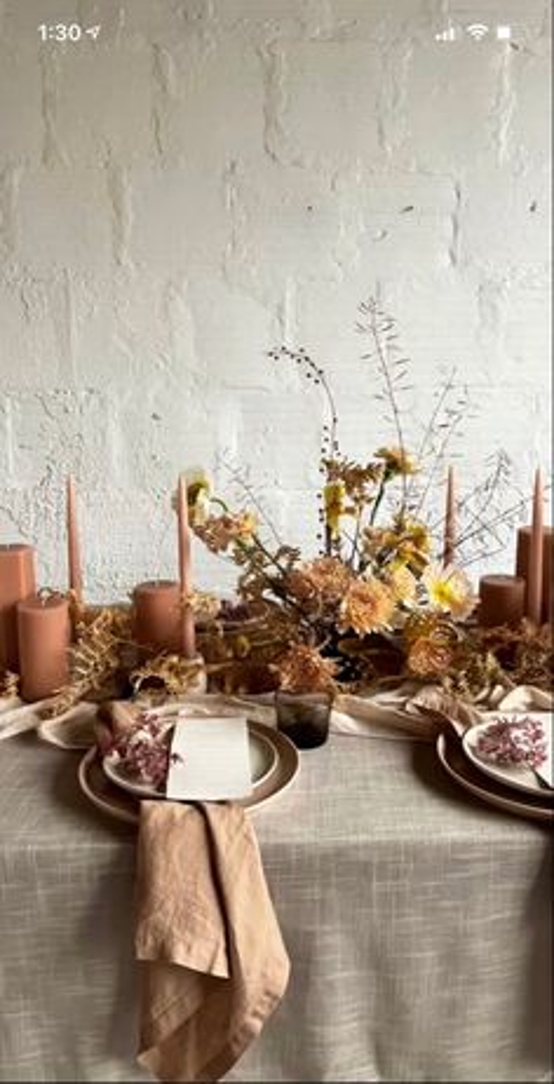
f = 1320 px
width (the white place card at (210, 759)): 0.4 ft
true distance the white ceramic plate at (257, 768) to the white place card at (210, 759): 0.2 ft
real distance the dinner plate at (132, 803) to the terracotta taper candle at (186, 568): 1.2 ft
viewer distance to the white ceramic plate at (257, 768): 5.7 ft
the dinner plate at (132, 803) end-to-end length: 0.9 ft
